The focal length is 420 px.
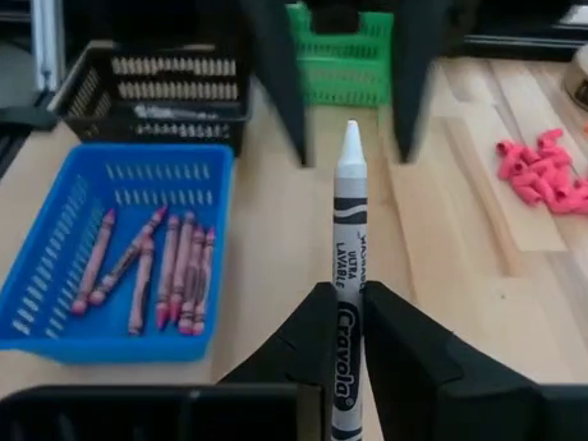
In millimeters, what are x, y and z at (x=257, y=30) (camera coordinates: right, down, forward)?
(-10, -55, 120)

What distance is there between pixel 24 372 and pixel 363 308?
245 mm

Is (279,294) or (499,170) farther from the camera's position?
(499,170)

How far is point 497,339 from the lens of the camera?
0.273 metres

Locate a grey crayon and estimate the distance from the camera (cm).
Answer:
(348, 270), 10.1 cm

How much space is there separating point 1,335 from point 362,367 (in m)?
0.198

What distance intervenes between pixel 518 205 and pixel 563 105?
19.2cm

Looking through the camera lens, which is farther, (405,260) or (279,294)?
(405,260)

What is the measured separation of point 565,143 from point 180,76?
39.7cm

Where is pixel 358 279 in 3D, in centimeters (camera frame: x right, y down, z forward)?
(1.6, 1.5, 10.2)

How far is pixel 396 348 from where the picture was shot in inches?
2.98

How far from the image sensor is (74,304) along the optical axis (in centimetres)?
27.2

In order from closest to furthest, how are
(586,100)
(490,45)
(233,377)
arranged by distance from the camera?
(233,377)
(586,100)
(490,45)

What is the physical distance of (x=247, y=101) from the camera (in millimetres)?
369

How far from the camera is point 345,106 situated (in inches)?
17.38

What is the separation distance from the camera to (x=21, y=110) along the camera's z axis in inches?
15.89

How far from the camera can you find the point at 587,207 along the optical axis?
0.345 meters

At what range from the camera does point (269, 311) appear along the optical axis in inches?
11.17
